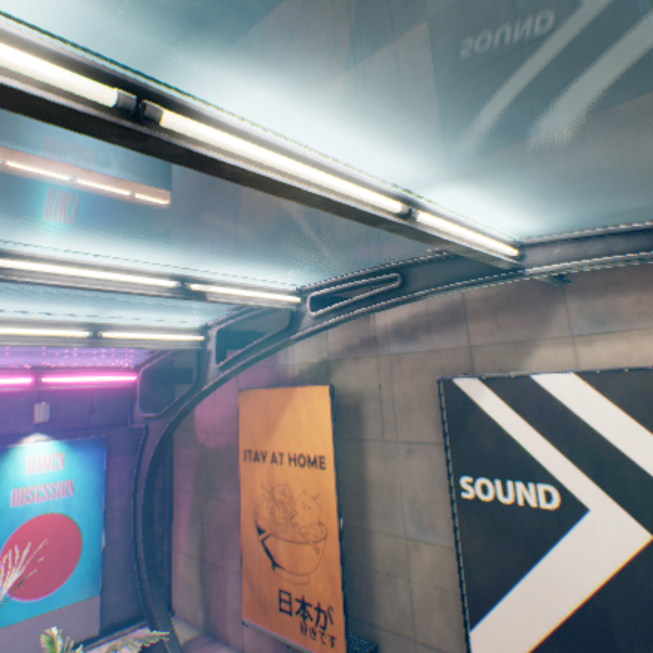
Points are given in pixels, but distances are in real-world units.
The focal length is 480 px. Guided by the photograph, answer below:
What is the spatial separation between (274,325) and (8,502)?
6799 millimetres

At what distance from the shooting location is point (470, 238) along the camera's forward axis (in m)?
4.66

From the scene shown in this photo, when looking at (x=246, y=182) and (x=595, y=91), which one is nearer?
(x=246, y=182)

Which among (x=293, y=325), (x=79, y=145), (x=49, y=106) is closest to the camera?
(x=49, y=106)

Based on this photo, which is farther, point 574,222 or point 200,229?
point 200,229

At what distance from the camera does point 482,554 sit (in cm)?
658

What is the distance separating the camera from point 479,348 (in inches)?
298

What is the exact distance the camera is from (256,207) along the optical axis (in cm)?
1152

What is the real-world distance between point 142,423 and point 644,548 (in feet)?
32.8

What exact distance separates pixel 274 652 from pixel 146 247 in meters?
19.6

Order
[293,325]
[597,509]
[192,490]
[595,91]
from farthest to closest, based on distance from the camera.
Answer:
1. [192,490]
2. [293,325]
3. [595,91]
4. [597,509]

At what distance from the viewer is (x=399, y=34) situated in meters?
8.79

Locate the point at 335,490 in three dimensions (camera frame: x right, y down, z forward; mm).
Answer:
(127, 2683, 8306)

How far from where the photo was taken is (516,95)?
7.25m

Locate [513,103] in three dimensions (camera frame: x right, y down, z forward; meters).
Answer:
(2.93, -3.52, 7.28)

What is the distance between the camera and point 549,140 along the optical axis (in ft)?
22.7

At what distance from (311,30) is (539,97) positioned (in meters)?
6.05

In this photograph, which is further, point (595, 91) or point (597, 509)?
point (595, 91)

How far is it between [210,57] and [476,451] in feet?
43.5

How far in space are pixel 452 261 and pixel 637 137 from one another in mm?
2904

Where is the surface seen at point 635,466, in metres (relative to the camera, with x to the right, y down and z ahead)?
(3.31, 1.46, 5.47)

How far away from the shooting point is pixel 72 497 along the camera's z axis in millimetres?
11273

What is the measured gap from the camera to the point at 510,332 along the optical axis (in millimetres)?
7256
